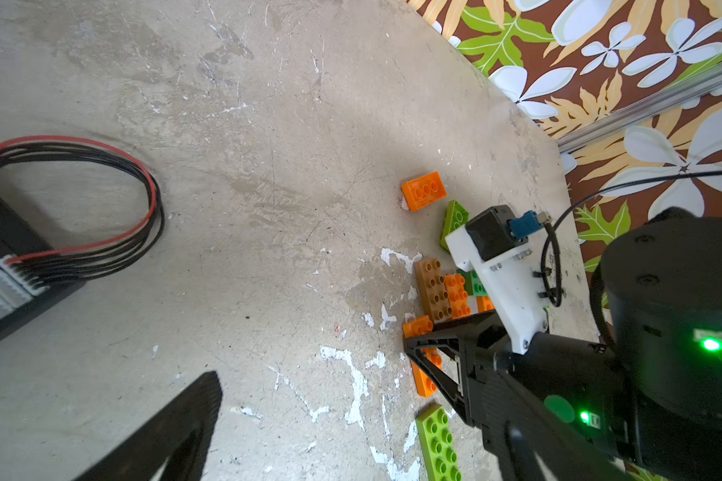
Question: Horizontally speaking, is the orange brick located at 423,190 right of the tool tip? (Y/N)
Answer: Y

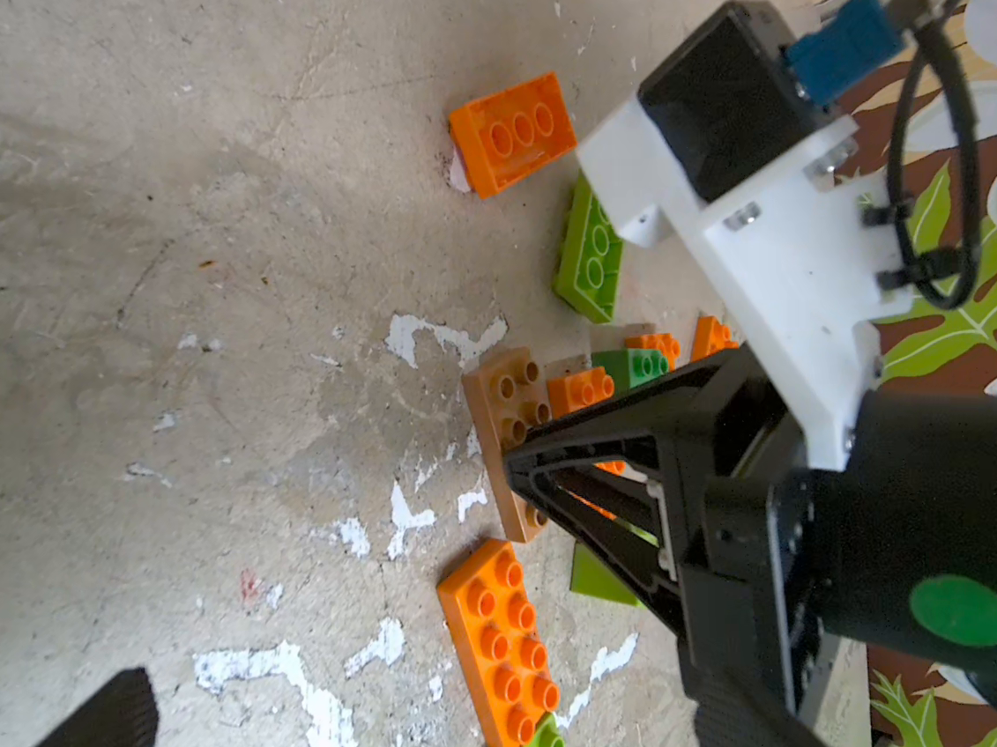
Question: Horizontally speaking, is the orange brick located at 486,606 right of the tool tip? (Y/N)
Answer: Y

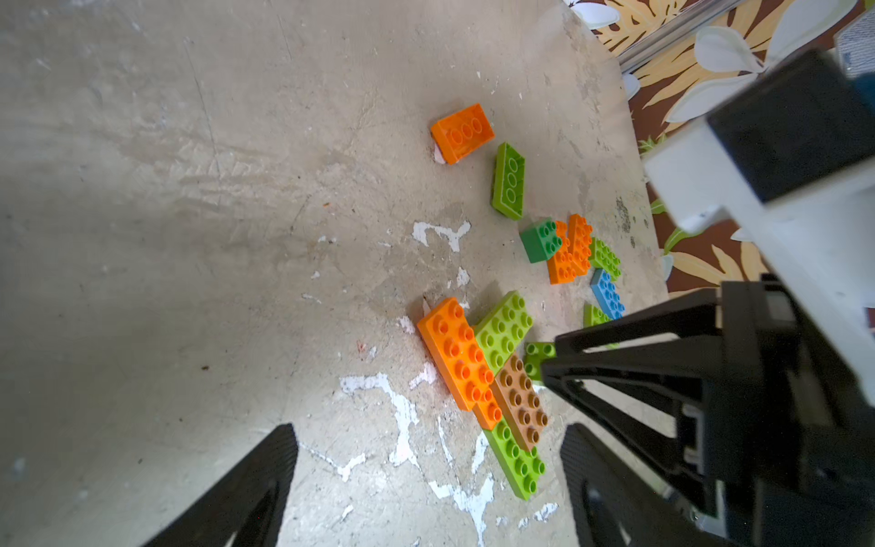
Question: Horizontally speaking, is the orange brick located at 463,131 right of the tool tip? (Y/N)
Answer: Y

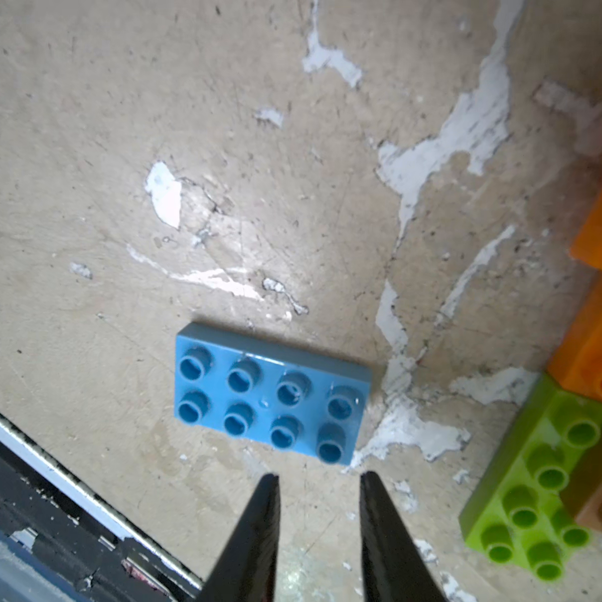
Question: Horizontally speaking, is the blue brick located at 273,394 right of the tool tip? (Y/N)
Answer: N

